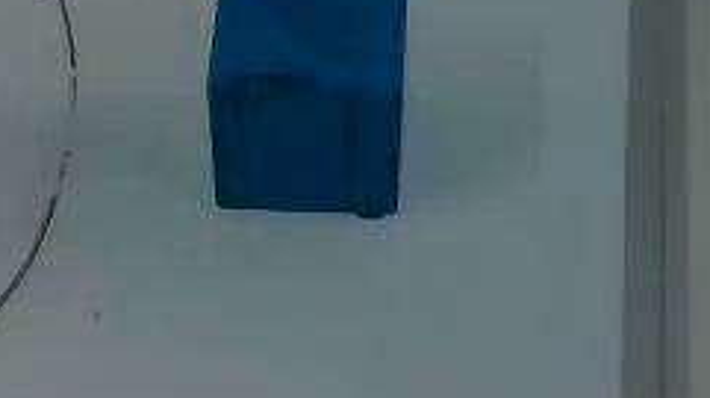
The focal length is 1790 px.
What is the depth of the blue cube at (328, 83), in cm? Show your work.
Physical size ≈ 4.9 cm
Opposite edges: (207, 78), (401, 86)
Size in pixels = √((401 - 207)² + (86 - 78)²) = 194 px
Depth = focal length · physical size / size in pixels = 1790 · 4.9 / 194 = 45.2 cm
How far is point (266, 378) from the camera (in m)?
0.449
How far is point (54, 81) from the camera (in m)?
0.517
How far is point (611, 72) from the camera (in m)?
0.518
